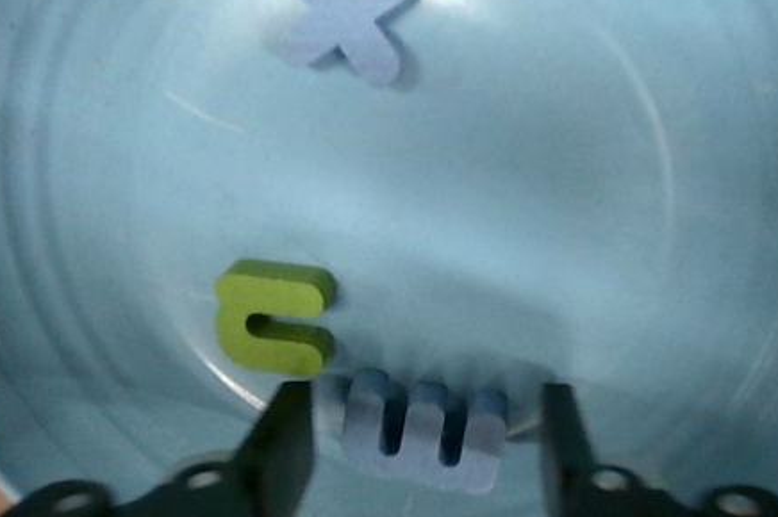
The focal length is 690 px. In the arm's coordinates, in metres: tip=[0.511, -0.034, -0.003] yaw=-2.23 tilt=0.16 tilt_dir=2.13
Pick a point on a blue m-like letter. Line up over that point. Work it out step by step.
Blue m-like letter: at (425, 434)
Spot straight below the gripper: (424, 443)
Gap right in the picture ≈ 0.001 m
Gap up in the picture ≈ 0.007 m
Picture right, in the arm's axes = (cos(yaw), sin(yaw)) = (cos(-2.23), sin(-2.23)) = (-0.612, -0.790)
Picture up, in the arm's axes = (-sin(yaw), cos(yaw)) = (0.790, -0.612)
Move = gap right * picture right + gap up * picture up = 0.001 * (-0.612, -0.790) + 0.007 * (0.790, -0.612) = (0.005, -0.005) m
Target = tip + move = (0.511, -0.034) + (0.005, -0.005) = (0.516, -0.039) m
Distance to move = sqrt(0.005^2 + (-0.005)^2) = 0.007 m
Lined up before moving (within 0.02 m)? 0.007 < 0.02, so yes
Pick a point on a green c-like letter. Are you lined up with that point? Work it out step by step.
Green c-like letter: at (238, 328)
Spot straight below the gripper: (424, 443)
Gap right in the picture ≈ -0.039 m
Gap up in the picture ≈ 0.033 m
Picture right, in the arm's axes = (cos(yaw), sin(yaw)) = (cos(-2.23), sin(-2.23)) = (-0.612, -0.790)
Picture up, in the arm's axes = (-sin(yaw), cos(yaw)) = (0.790, -0.612)
Move = gap right * picture right + gap up * picture up = -0.039 * (-0.612, -0.790) + 0.033 * (0.790, -0.612) = (0.050, 0.011) m
Target = tip + move = (0.511, -0.034) + (0.050, 0.011) = (0.561, -0.023) m
Distance to move = sqrt(0.050^2 + 0.011^2) = 0.051 m
Lined up (within 0.02 m)? 0.051 >= 0.02, so no
